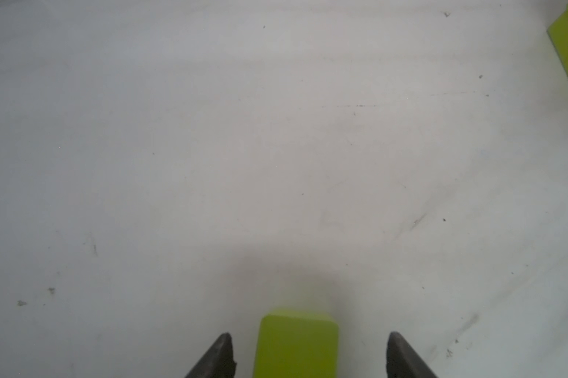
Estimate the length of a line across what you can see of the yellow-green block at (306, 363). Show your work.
Physical span ≈ 2.9 cm
Edge pixels: (255, 358), (335, 367)
Span in pixels = sqrt((335 - 255)^2 + (367 - 358)^2) = 81 px
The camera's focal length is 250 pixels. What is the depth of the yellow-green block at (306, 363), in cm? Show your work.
Distance from the camera = focal length * physical span / span in pixels = 250 * 2.9 / 81 = 9.0 cm
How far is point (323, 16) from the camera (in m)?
0.17
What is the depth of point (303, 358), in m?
0.09
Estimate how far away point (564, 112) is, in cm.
15.8
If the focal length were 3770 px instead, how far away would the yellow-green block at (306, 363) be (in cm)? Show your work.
Distance from the camera = focal length * physical span / span in pixels = 3770 * 2.9 / 81 = 135.0 cm
